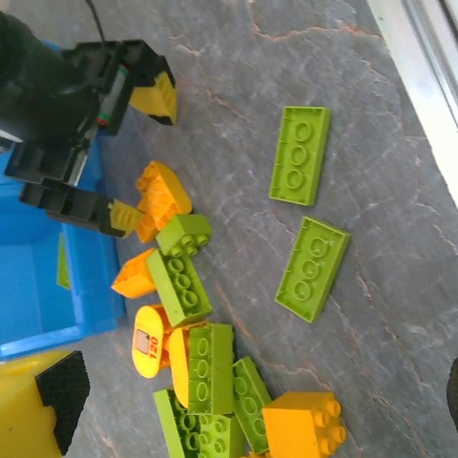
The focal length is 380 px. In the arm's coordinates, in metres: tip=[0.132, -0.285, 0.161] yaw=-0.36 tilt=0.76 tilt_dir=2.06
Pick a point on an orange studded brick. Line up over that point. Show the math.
Orange studded brick: pixel (303, 420)
Spot straight below the gripper: (425, 292)
Offset right in the picture ≈ -0.064 m
Offset up in the picture ≈ -0.079 m
Picture right, in the arm's axes = (cos(yaw), sin(yaw)) = (cos(-0.36), sin(-0.36)) = (0.936, -0.352)
Picture up, in the arm's axes = (-sin(yaw), cos(yaw)) = (0.352, 0.936)
Move = offset right · picture right + offset up · picture up = -0.064 · (0.936, -0.352) + (-0.079) · (0.352, 0.936) = (-0.088, -0.051) m
Goal = tip + move = (0.132, -0.285) + (-0.088, -0.051) = (0.044, -0.336) m
Distance to move = √((-0.088)² + (-0.051)²) = 0.102 m
Lined up to begin with (within 0.02 m)? 0.102 ≥ 0.02, so no
